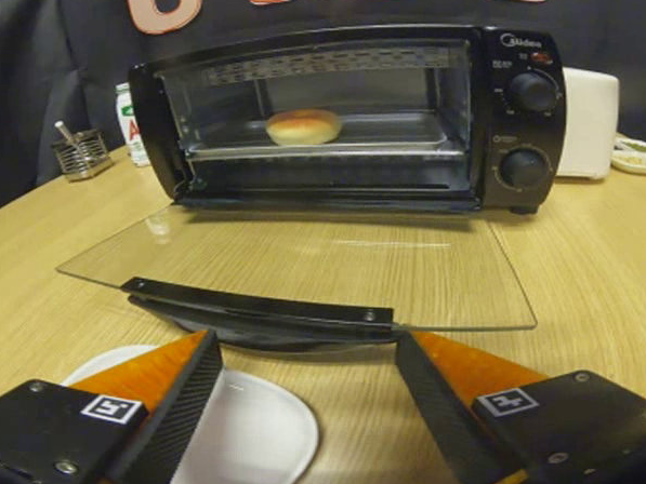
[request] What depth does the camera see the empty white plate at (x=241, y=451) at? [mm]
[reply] 124
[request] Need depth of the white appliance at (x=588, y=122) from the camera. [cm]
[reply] 27.4
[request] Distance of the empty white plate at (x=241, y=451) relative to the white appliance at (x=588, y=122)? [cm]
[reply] 42.4
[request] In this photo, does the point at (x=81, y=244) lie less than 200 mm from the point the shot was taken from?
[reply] no
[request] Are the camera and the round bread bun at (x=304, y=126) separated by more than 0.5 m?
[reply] no
